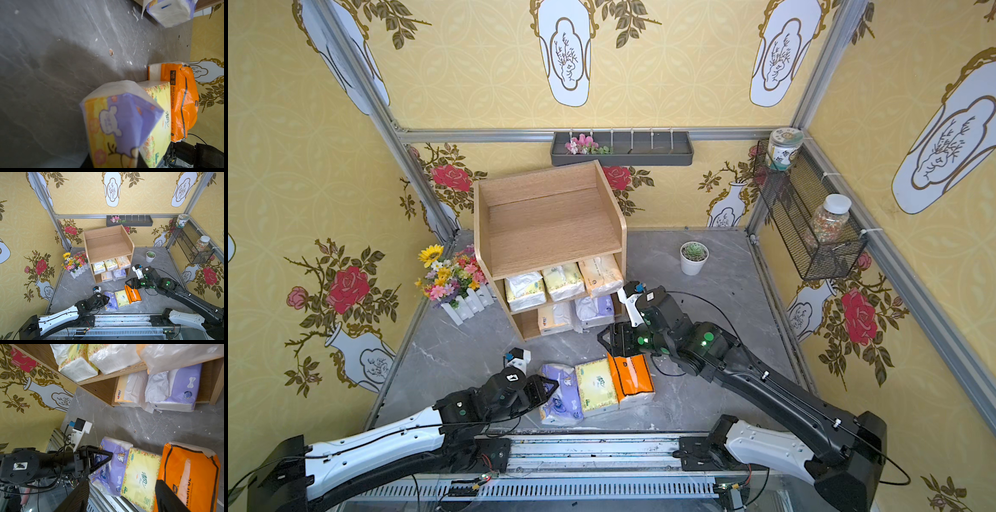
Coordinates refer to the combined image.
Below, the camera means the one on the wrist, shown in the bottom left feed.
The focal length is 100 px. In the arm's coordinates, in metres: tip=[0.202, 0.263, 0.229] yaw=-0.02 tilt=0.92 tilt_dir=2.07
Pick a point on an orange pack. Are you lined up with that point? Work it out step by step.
Orange pack: at (193, 477)
Where the gripper would land if lowered straight down: (160, 471)
Error right in the picture ≈ 0.056 m
Error up in the picture ≈ -0.005 m
Picture right, in the arm's axes = (cos(yaw), sin(yaw)) = (cos(-0.02), sin(-0.02)) = (1.000, -0.020)
Picture up, in the arm's axes = (-sin(yaw), cos(yaw)) = (0.020, 1.000)
Move = error right × picture right + error up × picture up = 0.056 × (1.000, -0.020) + (-0.005) × (0.020, 1.000) = (0.056, -0.006) m
Goal = tip + move = (0.202, 0.263) + (0.056, -0.006) = (0.258, 0.257) m
Length of the move = √(0.056² + (-0.006)²) = 0.056 m
Lined up (within 0.02 m)? 0.056 ≥ 0.02, so no
